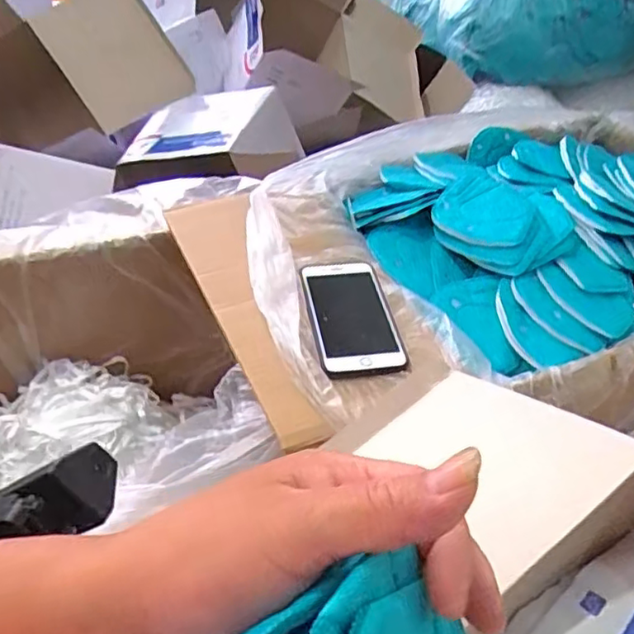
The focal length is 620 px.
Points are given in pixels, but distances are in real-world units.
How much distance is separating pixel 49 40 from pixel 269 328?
31.35 inches

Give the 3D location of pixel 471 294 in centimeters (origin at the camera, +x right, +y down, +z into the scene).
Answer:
(17.1, -2.5, 68.9)

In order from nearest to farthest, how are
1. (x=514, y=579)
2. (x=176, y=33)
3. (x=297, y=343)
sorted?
(x=514, y=579) → (x=297, y=343) → (x=176, y=33)

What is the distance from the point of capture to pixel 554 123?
1001 millimetres

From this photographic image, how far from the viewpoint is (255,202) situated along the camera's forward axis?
708 millimetres

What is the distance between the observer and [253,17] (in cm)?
114.9

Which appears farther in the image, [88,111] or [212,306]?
[88,111]

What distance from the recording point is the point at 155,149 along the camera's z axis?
1058 mm

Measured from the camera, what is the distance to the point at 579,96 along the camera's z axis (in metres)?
1.50

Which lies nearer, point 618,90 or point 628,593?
point 628,593

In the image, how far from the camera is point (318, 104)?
1.25 meters

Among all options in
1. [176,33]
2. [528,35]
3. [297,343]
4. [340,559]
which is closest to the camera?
[340,559]

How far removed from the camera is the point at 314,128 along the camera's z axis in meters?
1.30

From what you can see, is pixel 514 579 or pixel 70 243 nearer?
pixel 514 579

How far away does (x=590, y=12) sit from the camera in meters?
1.44

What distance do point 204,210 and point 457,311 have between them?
339 millimetres

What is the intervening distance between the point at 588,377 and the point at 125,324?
0.56 metres

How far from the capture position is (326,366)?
56.6 cm

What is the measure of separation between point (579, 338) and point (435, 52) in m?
1.18

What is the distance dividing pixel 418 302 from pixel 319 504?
0.48 meters

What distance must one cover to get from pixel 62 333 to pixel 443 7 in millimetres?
1316

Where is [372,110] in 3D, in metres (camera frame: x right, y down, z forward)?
(0.114, -0.423, 1.274)

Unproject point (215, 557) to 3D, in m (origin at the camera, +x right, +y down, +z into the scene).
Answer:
(-0.030, 0.071, 0.184)
